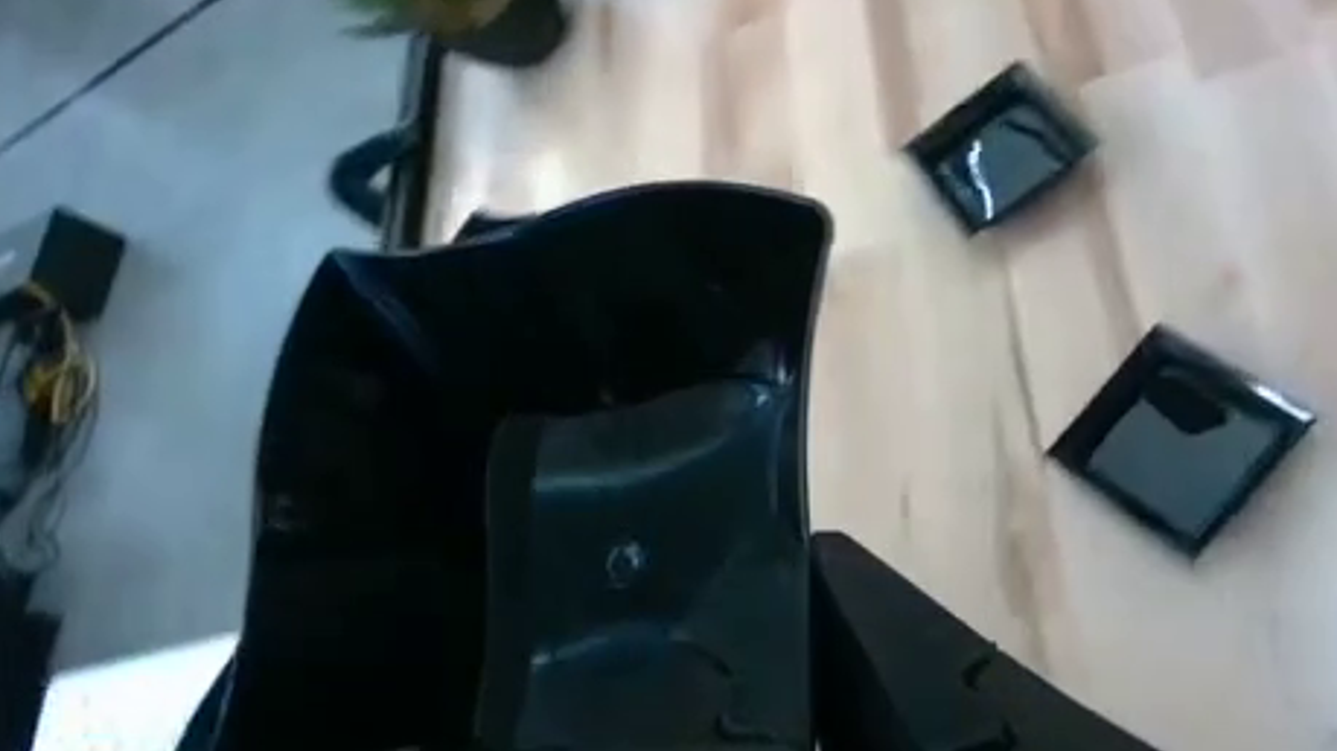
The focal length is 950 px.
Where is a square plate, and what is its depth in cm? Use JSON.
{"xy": [1184, 429], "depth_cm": 32.4}
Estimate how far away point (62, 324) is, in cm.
281.5
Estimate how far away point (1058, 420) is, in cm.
35.6
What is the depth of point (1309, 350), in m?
0.319
